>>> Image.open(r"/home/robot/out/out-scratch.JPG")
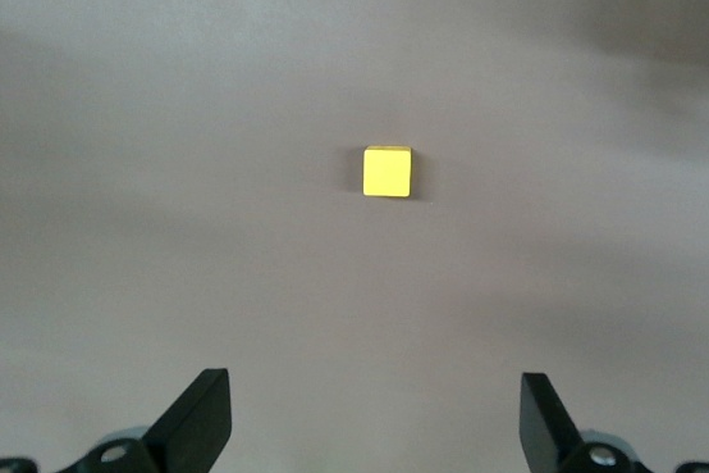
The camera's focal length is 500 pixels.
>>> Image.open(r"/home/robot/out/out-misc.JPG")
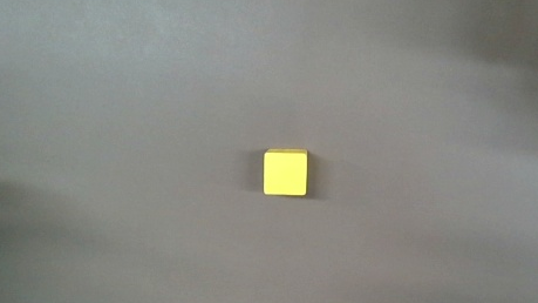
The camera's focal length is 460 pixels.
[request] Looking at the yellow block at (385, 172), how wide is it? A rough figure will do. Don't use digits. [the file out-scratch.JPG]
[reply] Fifty-three millimetres.
